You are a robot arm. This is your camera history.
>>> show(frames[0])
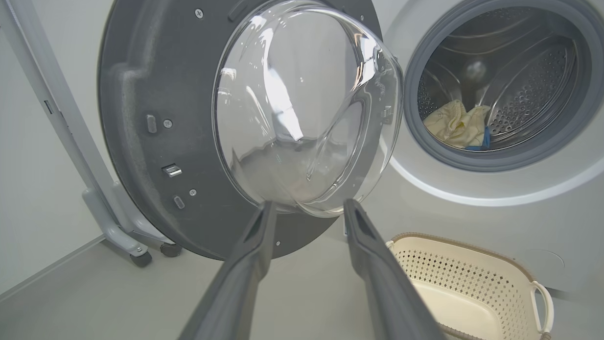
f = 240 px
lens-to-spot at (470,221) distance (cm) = 54.6
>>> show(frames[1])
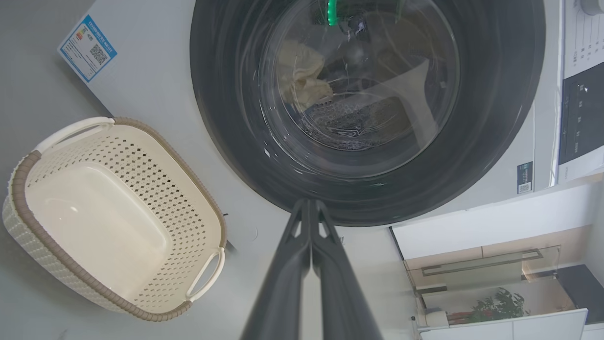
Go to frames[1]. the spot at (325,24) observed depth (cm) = 37.1
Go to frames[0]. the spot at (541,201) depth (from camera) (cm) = 45.5
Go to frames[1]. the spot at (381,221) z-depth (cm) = 42.9
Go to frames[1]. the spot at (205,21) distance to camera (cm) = 32.0
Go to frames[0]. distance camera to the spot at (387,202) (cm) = 63.6
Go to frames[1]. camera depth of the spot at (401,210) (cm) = 41.9
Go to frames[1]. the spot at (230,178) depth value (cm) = 48.2
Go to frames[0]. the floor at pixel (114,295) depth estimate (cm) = 49.9
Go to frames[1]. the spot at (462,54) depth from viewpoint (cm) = 32.1
